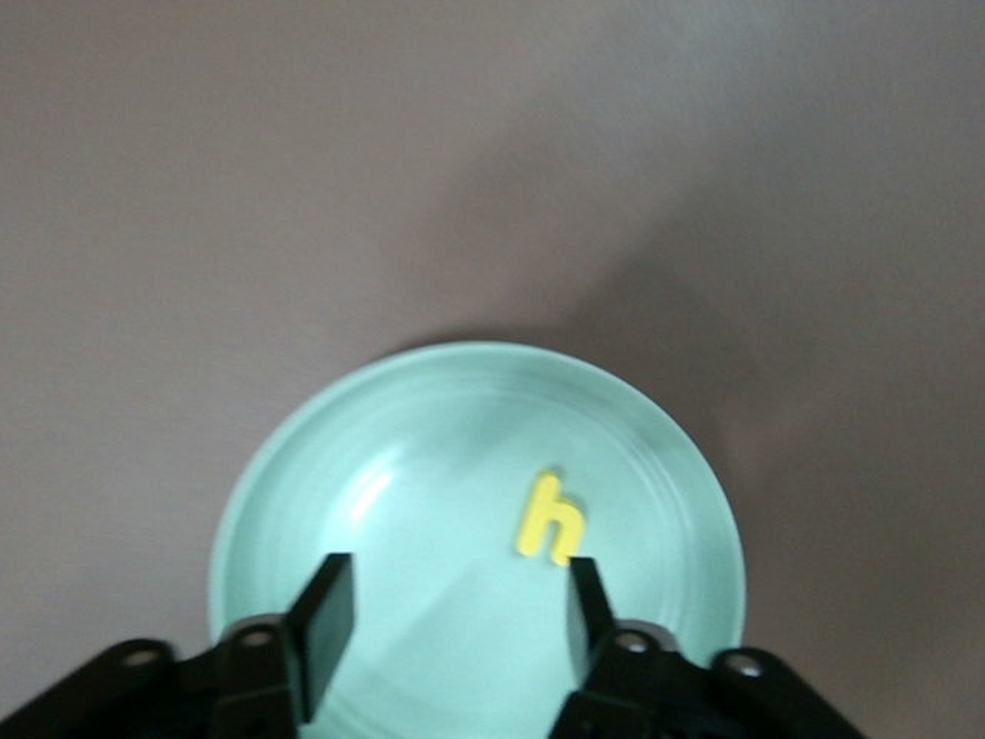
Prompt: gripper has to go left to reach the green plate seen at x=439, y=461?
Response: Yes

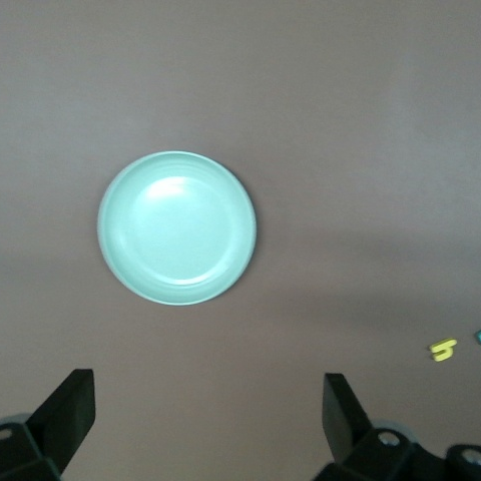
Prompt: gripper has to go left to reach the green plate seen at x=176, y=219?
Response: Yes

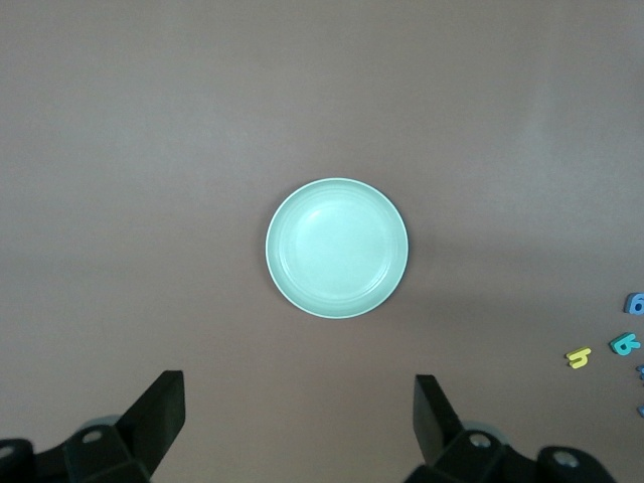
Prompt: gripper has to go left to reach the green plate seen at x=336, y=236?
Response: No

